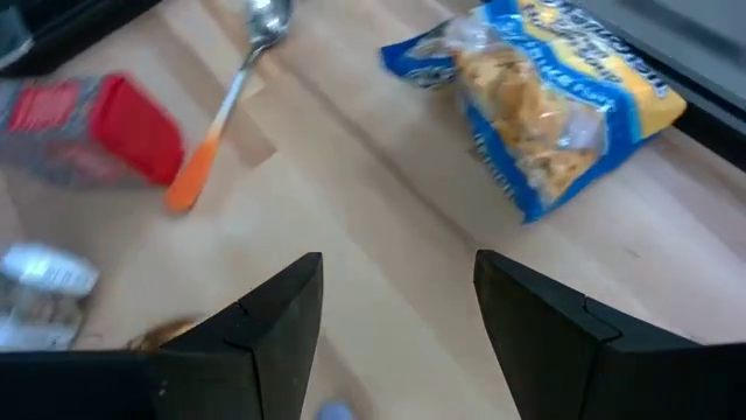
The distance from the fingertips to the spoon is 19.5 cm.
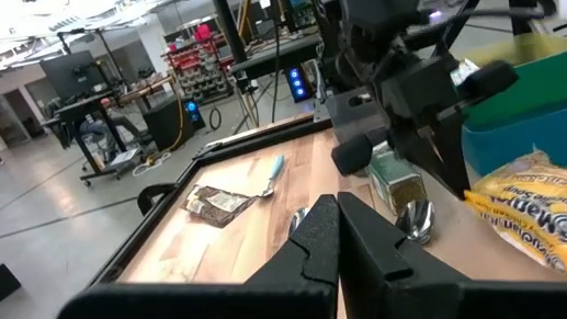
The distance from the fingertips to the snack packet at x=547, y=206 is 23.6 cm.
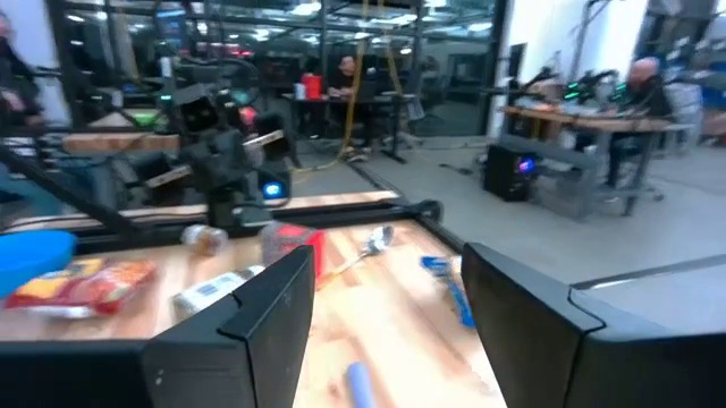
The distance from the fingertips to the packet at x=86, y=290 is 44.8 cm.
